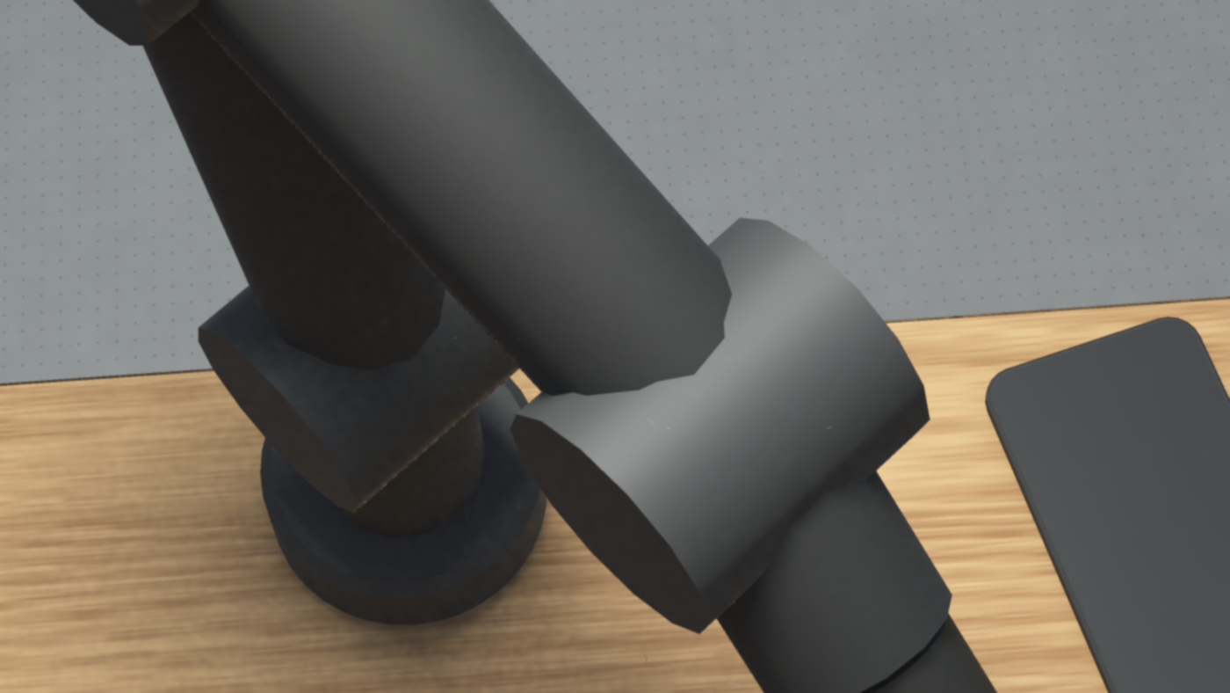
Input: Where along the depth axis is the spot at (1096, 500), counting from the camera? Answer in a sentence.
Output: Seen from the camera, the spot at (1096, 500) lies at a depth of 101.7 centimeters.
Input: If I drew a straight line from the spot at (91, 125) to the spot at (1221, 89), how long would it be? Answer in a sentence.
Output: Measured in 3D, the distance from the spot at (91, 125) to the spot at (1221, 89) is 72.1 centimeters.
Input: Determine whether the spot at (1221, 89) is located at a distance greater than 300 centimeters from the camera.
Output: no
